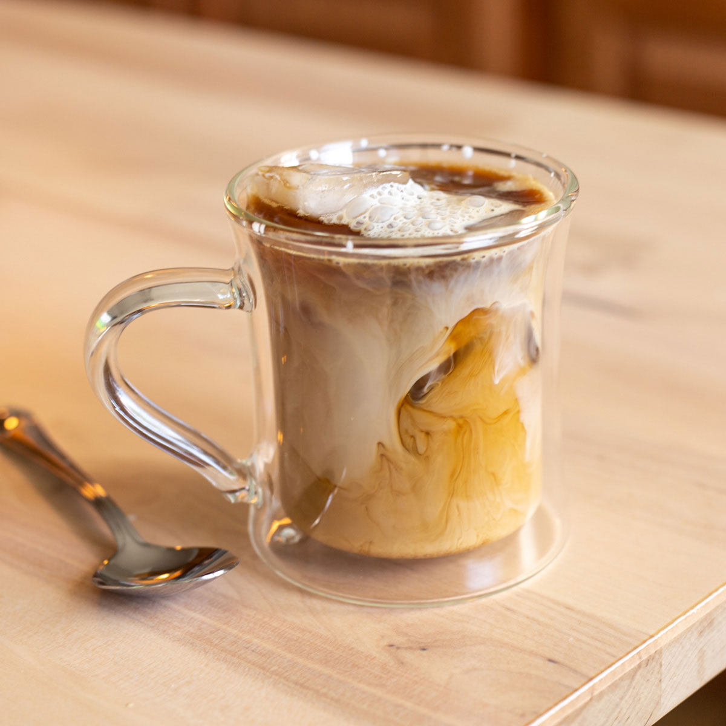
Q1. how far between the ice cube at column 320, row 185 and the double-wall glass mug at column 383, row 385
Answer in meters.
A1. 0.054 m.

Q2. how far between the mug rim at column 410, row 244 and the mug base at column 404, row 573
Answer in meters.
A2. 0.095 m.

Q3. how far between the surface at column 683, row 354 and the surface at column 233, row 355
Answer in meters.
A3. 0.154 m.

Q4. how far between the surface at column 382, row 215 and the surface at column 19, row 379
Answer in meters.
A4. 0.186 m.

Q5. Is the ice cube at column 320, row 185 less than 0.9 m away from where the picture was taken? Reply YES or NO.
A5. YES.

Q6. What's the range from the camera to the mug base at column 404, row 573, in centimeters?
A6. 39.4 cm.

